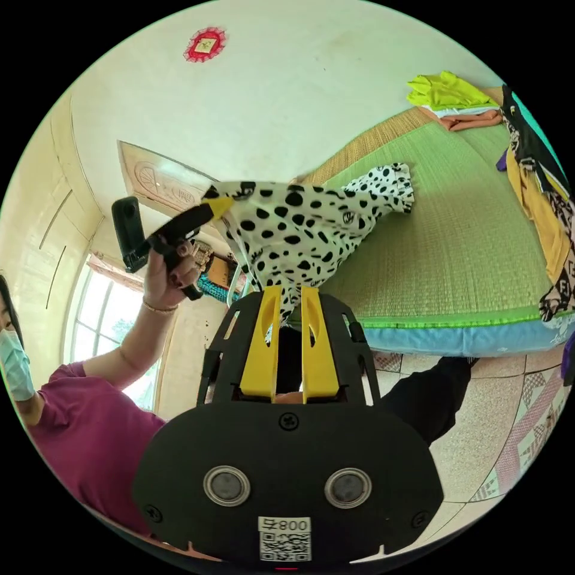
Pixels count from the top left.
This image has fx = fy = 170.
checking depth order, pixel <188, 315> or pixel <320, 153> nearer the camera?
Pixel <320, 153>.

How far is pixel <293, 159> from where the picture was taken?
0.846 m.

how far away is pixel <317, 385> from the camera in this shot
0.061 m.

From the camera's point of view, is pixel <184, 359> or pixel <265, 374> farther away?
Pixel <184, 359>.

Depth to pixel <181, 191>, please.
1.327 m.

